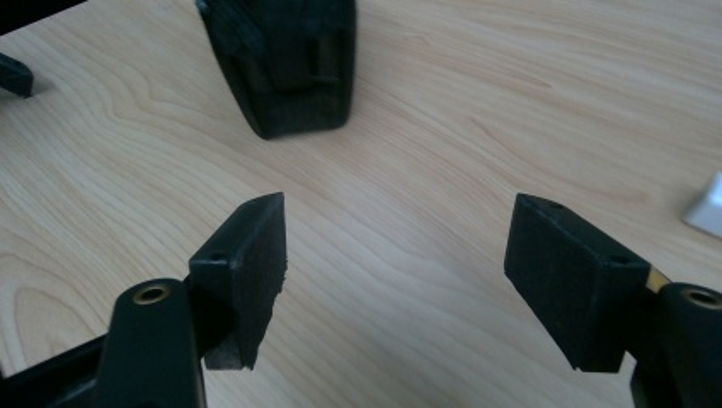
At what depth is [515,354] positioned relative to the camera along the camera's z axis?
0.142 m

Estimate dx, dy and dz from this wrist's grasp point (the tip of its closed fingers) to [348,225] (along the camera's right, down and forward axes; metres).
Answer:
(-0.015, 0.004, 0.071)

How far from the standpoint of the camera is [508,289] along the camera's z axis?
0.158 m

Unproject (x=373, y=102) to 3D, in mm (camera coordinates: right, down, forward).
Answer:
(9, -65, 239)

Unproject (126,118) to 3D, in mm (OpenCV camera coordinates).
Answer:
(-157, -57, 247)

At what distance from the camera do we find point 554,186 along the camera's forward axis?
0.189m

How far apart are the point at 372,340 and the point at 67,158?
0.217m

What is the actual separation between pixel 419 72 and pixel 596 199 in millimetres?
139

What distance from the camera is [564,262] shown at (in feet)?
0.259

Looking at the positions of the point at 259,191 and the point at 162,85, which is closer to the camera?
the point at 259,191

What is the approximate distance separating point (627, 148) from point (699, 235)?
0.057 metres

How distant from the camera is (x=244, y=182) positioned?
0.205m

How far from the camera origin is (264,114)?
8.08 inches

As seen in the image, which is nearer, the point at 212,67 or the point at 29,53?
the point at 212,67

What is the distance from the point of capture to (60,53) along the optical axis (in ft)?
0.999

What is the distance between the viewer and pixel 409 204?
188mm

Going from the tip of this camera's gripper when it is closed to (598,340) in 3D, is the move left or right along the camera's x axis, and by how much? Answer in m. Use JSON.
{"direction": "right", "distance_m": 0.038}

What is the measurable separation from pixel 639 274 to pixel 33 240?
0.252m

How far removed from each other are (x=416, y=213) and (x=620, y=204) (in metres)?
0.100

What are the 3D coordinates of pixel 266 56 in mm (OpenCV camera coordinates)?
(-45, -71, 178)

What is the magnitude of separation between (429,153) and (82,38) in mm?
322

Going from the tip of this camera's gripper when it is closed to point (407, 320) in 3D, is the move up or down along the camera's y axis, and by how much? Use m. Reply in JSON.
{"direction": "down", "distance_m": 0.042}

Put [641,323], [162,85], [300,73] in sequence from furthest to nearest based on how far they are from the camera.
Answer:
[162,85]
[300,73]
[641,323]

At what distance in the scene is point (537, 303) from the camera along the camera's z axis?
0.294ft

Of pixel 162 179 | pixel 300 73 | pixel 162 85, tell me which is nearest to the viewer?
pixel 300 73

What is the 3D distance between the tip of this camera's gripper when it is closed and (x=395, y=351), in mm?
61

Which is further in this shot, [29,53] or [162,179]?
[29,53]
